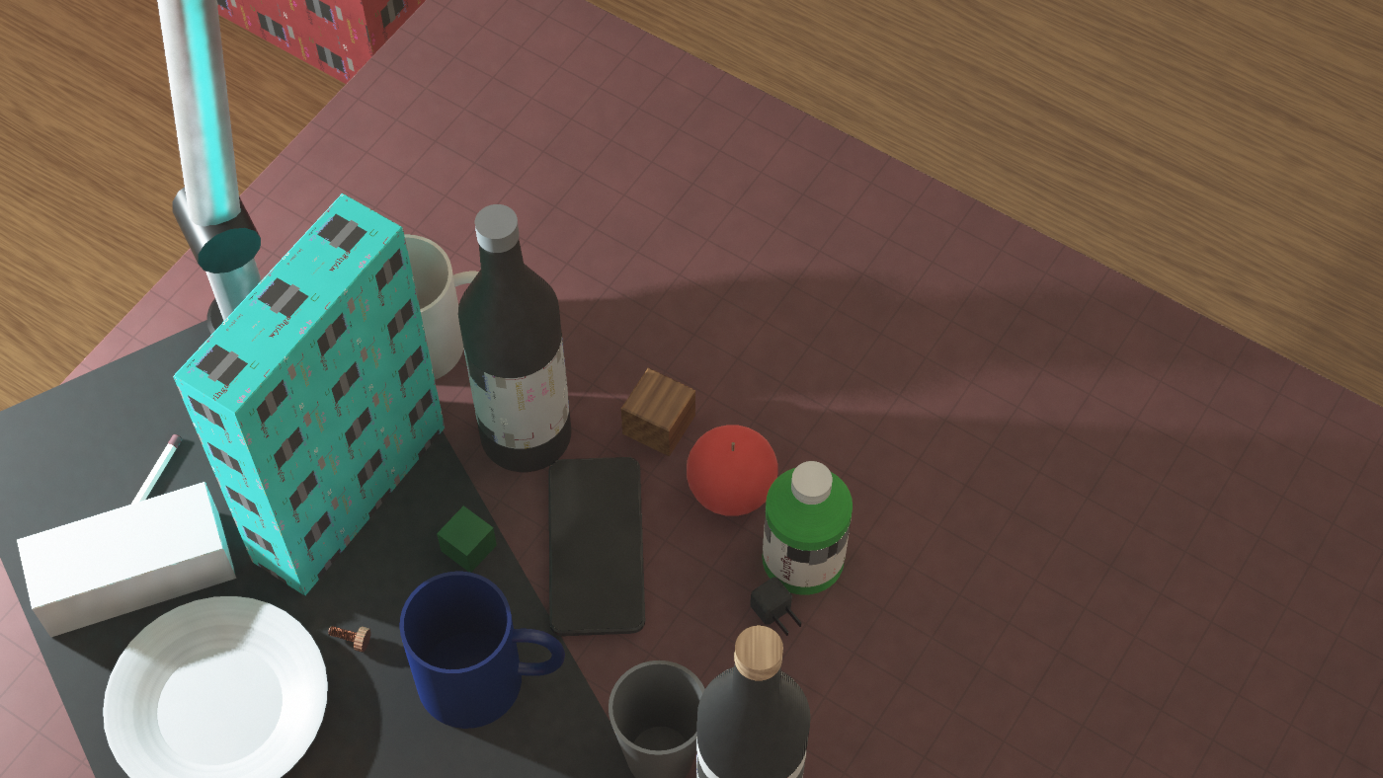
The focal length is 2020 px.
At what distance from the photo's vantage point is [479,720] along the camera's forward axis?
1.53m

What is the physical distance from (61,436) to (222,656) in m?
0.25

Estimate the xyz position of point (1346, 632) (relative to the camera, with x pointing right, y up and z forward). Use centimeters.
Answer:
(51.5, -19.1, 158.6)

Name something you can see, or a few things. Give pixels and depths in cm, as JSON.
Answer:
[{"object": "cube", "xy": [466, 539], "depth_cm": 159.1}]

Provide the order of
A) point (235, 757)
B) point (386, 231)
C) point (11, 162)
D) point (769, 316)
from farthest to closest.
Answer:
point (11, 162) → point (769, 316) → point (235, 757) → point (386, 231)

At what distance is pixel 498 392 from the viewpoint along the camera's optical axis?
5.084ft

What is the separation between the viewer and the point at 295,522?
151.8 cm

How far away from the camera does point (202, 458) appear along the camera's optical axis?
166.4 cm

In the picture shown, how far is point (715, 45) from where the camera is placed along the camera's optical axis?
2.98 meters

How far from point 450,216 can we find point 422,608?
1.390 ft

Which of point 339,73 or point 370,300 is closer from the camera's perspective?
point 370,300

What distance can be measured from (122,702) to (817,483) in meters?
0.55

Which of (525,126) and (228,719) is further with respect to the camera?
(525,126)

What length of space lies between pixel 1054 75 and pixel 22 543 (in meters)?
1.84

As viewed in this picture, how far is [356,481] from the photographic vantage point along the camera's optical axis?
157.6cm

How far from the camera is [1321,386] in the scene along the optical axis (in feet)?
5.58

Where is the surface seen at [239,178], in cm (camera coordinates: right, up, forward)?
(-64.0, 29.9, 285.7)

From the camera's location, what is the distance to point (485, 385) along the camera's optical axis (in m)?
1.55
